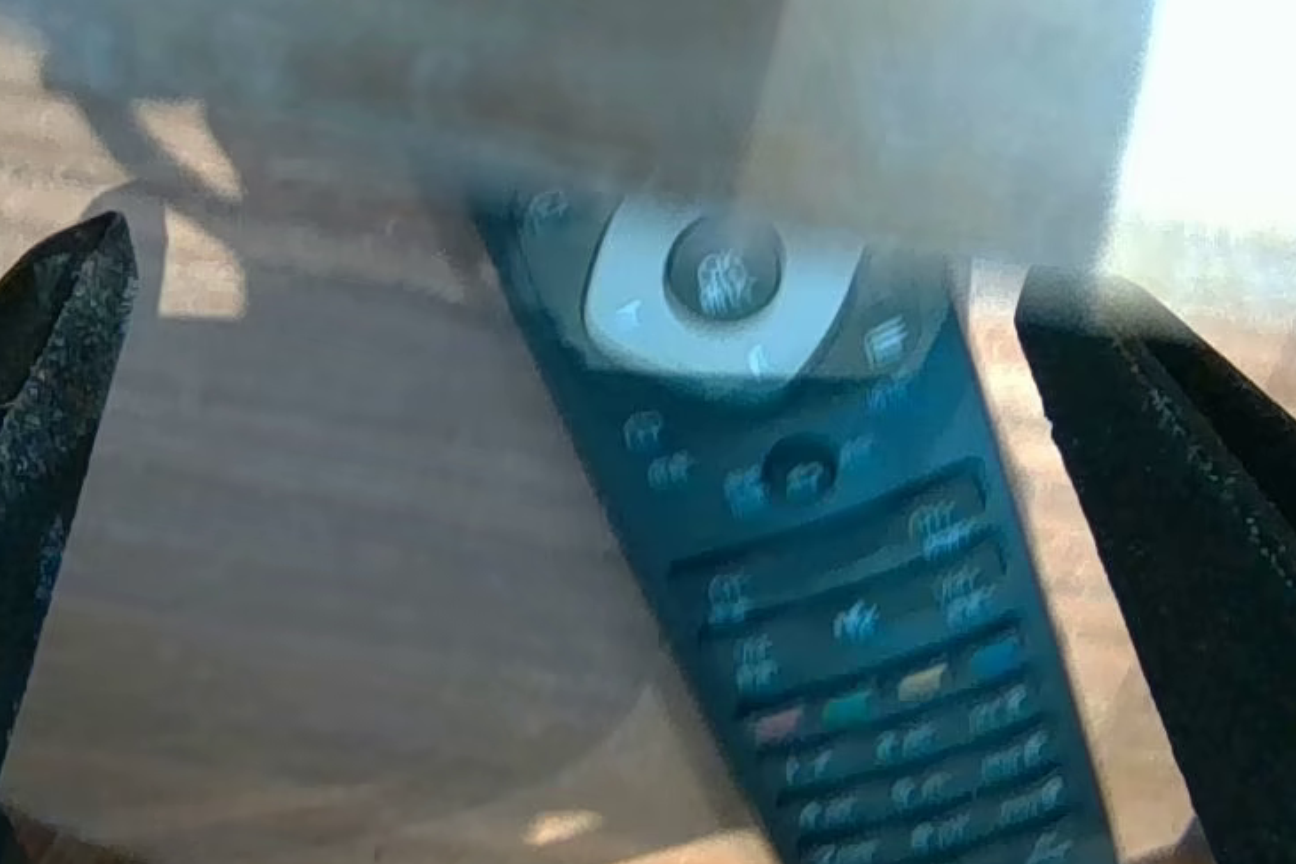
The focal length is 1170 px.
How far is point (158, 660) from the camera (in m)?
0.18
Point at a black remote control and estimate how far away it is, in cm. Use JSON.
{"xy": [751, 350], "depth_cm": 13.5}
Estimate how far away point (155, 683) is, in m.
0.18
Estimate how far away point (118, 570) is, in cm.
17.1
